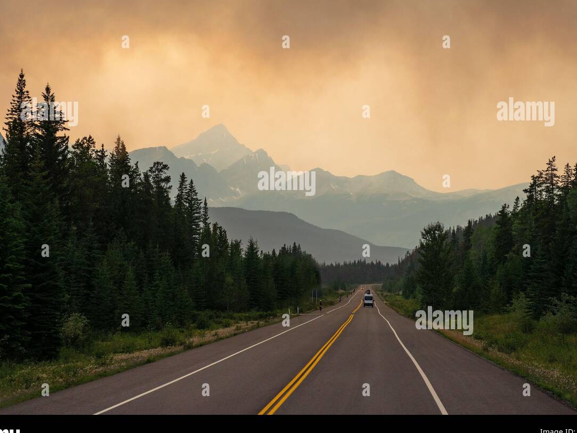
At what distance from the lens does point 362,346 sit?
25721mm

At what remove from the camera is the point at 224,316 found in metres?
58.3

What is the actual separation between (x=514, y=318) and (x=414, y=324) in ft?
37.6

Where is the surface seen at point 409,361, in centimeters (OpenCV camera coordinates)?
(542, 644, 1990)

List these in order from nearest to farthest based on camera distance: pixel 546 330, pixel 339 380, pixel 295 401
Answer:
pixel 295 401 → pixel 339 380 → pixel 546 330

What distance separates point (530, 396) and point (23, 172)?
146 ft

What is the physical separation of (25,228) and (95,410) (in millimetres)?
19537

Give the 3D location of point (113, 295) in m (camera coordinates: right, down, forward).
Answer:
(-15.98, 7.22, 40.47)

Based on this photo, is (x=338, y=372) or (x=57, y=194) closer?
(x=338, y=372)

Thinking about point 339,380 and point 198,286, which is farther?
point 198,286

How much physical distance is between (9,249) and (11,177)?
77.2 feet

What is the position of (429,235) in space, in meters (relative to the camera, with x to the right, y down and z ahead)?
(15.34, 2.02, 48.15)

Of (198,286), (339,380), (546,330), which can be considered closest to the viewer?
(339,380)

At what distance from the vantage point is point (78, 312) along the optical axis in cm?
3517

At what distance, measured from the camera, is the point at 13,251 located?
23.2m

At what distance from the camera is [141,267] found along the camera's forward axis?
5520 centimetres

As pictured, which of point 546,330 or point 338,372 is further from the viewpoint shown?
point 546,330

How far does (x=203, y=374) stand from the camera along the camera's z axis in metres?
16.2

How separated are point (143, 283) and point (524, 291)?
47.9m

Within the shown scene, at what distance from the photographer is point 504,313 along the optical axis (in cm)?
5697

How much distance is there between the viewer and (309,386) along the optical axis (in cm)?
1397

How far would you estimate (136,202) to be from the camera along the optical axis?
7336 cm

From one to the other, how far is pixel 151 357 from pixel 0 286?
29.5 feet
